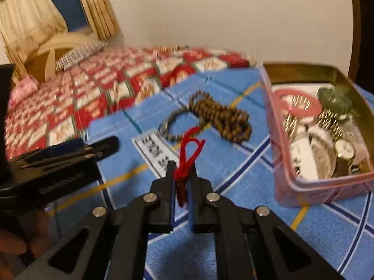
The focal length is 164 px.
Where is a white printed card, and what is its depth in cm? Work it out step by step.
Pixel: (153, 150)
Edge pixels: (144, 160), (165, 145)
Apparent size = √((165 - 144)² + (160 - 145)²) = 26 px
Actual size ≈ 3.2 cm
Distance from the camera = focal length × actual size / apparent size = 164 × 3.2 / 26 = 20.2 cm
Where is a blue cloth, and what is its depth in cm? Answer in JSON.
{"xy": [236, 169], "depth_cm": 15.5}
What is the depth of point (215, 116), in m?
0.20
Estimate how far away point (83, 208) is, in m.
0.14
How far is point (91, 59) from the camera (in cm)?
124.6
